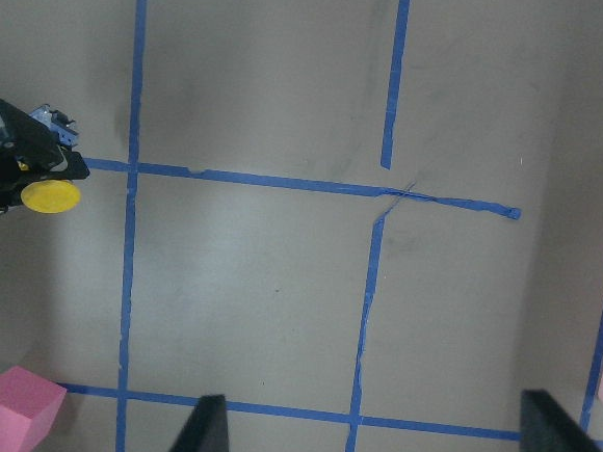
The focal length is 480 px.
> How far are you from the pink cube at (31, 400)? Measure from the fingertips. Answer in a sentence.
From the end effector fingertips to the pink cube at (31, 400) it is 17.6 inches.
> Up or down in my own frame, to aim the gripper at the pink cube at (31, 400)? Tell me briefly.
Shift down.
